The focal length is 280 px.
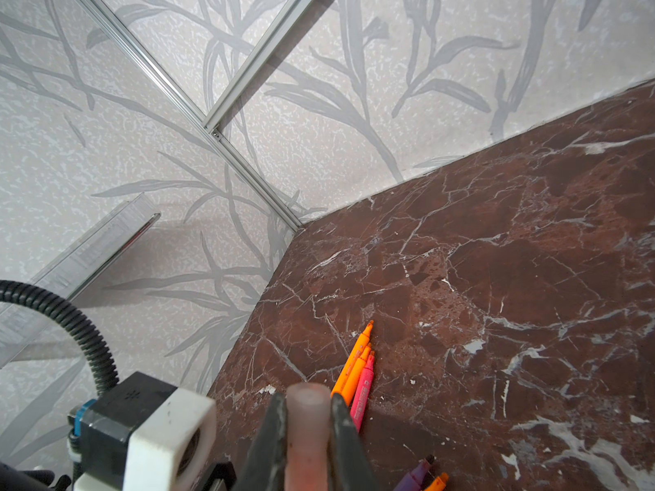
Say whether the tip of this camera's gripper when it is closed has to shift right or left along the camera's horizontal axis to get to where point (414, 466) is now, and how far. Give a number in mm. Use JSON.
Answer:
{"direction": "right", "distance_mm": 93}

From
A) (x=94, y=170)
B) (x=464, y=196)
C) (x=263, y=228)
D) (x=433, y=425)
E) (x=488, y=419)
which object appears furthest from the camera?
(x=263, y=228)

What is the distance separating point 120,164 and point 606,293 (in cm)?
85.3

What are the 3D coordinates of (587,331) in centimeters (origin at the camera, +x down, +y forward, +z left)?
(7.2, 26.8, -23.0)

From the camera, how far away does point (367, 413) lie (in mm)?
342

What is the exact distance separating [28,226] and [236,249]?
441mm

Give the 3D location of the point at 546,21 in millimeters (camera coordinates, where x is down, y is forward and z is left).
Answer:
(-301, 429, -310)

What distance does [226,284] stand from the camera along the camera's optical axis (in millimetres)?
753

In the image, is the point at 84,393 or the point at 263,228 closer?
the point at 84,393

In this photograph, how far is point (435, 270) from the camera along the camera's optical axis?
42.2cm

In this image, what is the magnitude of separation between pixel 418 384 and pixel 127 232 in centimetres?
56.1

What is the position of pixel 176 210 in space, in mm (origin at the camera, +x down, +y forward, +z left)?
(-86, 693, 398)

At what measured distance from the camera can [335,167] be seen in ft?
2.424

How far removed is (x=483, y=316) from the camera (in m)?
0.334

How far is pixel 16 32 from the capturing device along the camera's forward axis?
52.4 centimetres

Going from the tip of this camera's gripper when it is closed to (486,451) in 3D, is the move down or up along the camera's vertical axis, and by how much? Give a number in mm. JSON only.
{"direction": "down", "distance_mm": 118}

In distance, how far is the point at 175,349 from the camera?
0.634m

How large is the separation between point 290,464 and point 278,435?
29mm

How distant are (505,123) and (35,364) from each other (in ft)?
3.146

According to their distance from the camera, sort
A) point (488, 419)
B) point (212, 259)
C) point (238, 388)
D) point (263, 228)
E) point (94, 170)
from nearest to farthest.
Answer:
point (488, 419) → point (238, 388) → point (94, 170) → point (212, 259) → point (263, 228)

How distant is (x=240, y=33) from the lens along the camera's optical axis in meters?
0.576

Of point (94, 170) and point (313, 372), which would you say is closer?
point (313, 372)

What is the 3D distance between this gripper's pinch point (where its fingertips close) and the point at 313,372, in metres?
0.377

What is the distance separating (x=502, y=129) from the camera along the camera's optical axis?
0.540 meters

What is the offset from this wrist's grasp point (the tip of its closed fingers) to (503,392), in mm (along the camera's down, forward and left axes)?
(78, 182, -173)

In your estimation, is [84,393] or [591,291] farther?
[84,393]

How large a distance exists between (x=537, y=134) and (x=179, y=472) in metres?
0.589
